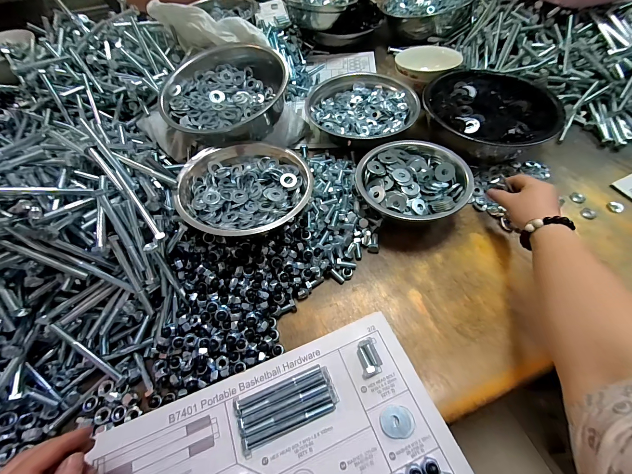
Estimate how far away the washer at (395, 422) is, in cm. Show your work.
Edge pixels: (379, 422), (414, 422)
Real span ≈ 3.8 cm
Span in the image = 414 − 379 = 35 px
Focal length ≈ 270 px
Depth = focal length × real span / span in the image = 270 × 3.8 / 35 = 29.3 cm
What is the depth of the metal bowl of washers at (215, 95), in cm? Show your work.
Edge pixels: (159, 94), (285, 94)
Real span ≈ 22.7 cm
Span in the image = 285 − 159 = 126 px
Depth = focal length × real span / span in the image = 270 × 22.7 / 126 = 48.6 cm
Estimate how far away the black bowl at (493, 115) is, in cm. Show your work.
Edge pixels: (421, 99), (563, 127)
Real span ≈ 28.4 cm
Span in the image = √((563 − 421)² + (127 − 99)²) = 145 px
Depth = focal length × real span / span in the image = 270 × 28.4 / 145 = 52.9 cm
